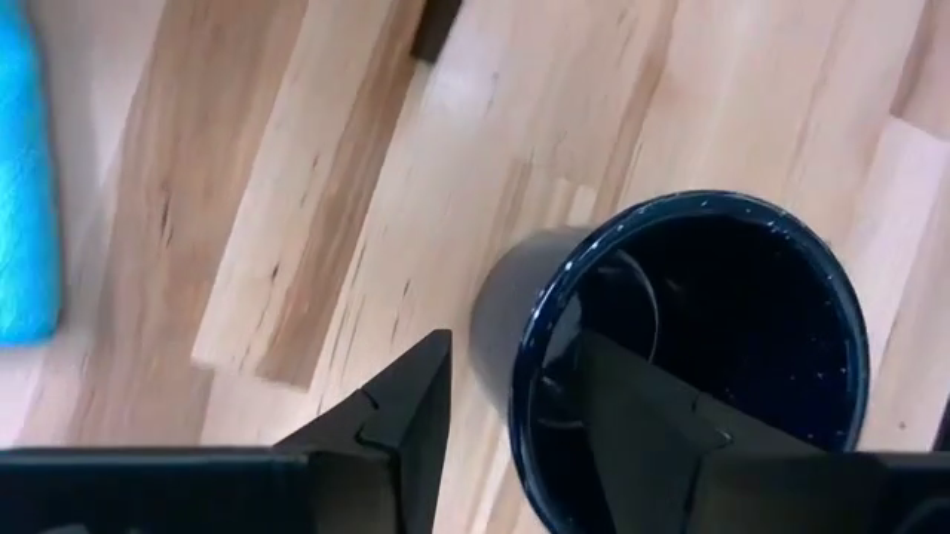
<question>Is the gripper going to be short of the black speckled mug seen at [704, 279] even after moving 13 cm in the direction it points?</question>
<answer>No</answer>
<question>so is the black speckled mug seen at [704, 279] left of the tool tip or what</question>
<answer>No</answer>
